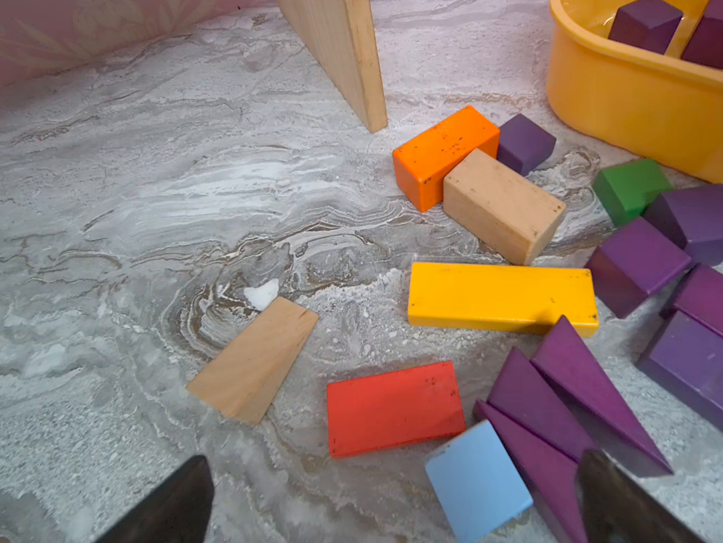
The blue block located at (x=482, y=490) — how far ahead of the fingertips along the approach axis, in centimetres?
2.2
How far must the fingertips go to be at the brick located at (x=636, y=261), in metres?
0.143
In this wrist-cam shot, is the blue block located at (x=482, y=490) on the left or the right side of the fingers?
right
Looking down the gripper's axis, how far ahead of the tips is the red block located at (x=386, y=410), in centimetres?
5.7
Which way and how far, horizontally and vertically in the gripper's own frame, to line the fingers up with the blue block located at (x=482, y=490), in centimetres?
3.1 to the right, 4.3 down
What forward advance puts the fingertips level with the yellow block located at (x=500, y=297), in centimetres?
9.4
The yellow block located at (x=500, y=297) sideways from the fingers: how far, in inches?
2.1 to the right
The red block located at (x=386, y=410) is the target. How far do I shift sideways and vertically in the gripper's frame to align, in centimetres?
0.4 to the left, 4.3 down
